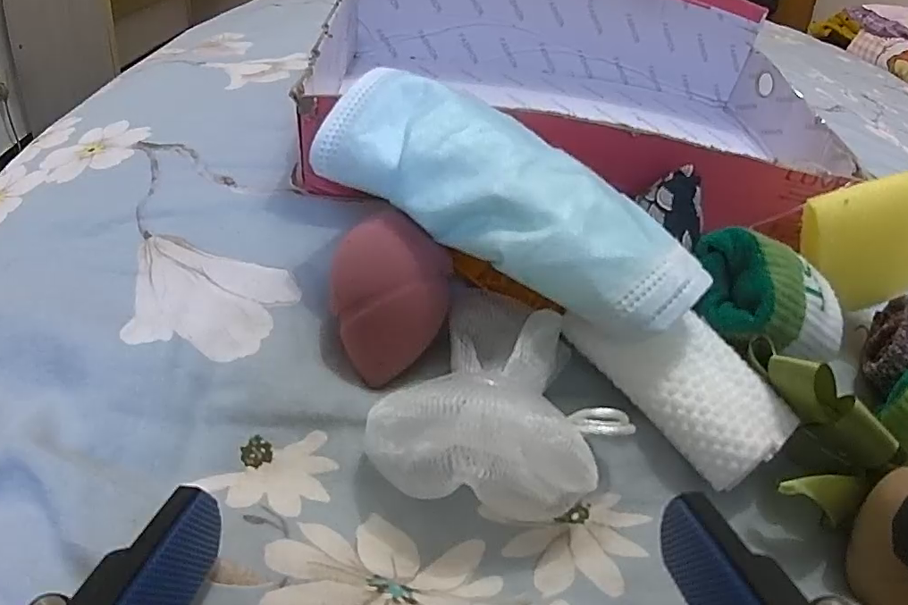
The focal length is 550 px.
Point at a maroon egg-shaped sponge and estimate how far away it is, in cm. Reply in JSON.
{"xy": [385, 300], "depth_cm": 15.5}
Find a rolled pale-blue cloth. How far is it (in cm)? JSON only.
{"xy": [506, 206], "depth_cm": 14.8}
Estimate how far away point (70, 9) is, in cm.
89.2
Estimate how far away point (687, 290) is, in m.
0.144
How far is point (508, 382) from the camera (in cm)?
14.0
